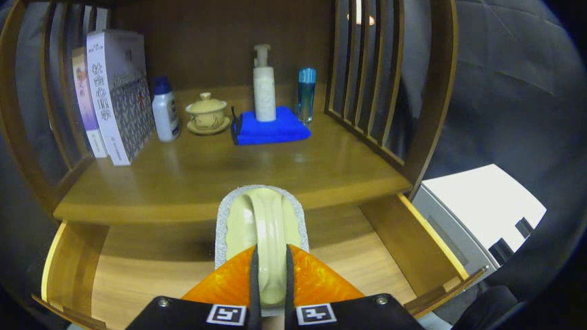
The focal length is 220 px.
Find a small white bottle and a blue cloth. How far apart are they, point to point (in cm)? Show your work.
Small white bottle: pixel (163, 96), depth ≈ 34.3 cm
Blue cloth: pixel (284, 130), depth ≈ 39.4 cm
Gap in the image plane ≈ 21.9 cm
Depth gap = 39.4 - 34.3 = 5.1 cm
Distance = sqrt(gap in the image plane^2 + depth gap^2) = sqrt(21.9^2 + 5.1^2) = 22.5 cm
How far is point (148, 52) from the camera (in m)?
0.39
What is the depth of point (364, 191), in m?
0.27
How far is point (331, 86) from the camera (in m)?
0.50
